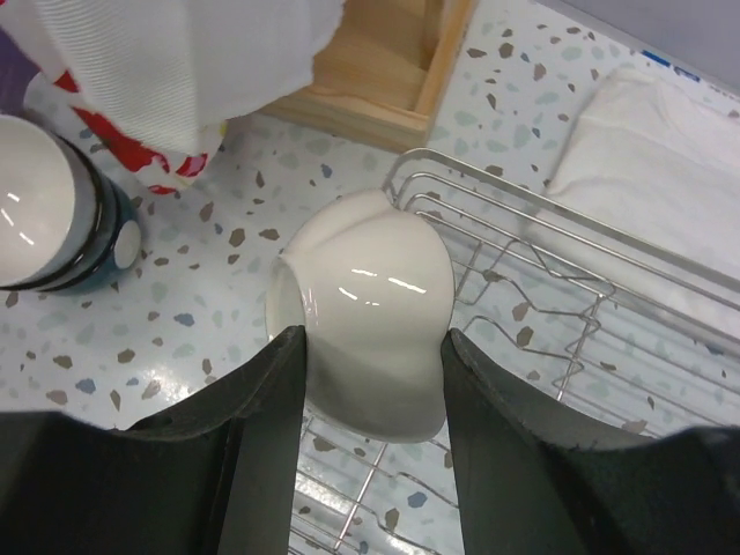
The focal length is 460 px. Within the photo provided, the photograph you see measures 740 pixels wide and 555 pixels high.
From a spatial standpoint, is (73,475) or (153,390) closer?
(73,475)

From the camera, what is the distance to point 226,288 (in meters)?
0.415

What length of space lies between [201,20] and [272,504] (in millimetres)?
136

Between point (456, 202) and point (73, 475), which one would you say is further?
point (456, 202)

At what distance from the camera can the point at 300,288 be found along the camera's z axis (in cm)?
14.3

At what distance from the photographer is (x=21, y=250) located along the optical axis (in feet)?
1.140

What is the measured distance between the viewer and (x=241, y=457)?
0.078m

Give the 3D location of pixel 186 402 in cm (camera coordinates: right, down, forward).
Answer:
(-3.7, 2.3, 8.8)

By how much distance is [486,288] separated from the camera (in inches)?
16.05

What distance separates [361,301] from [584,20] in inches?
19.17

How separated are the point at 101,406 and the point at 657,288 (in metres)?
0.491

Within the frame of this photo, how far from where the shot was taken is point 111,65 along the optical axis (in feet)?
0.418

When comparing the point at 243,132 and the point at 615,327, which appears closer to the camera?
the point at 615,327

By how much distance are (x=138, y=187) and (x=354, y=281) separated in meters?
0.387

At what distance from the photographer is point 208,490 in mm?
65

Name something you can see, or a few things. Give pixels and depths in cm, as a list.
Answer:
- folded white cloth (659, 162): 40.9 cm
- cream bowl (368, 303): 13.7 cm

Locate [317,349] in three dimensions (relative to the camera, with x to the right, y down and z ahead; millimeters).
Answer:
(-19, 20, 140)

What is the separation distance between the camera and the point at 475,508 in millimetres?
94
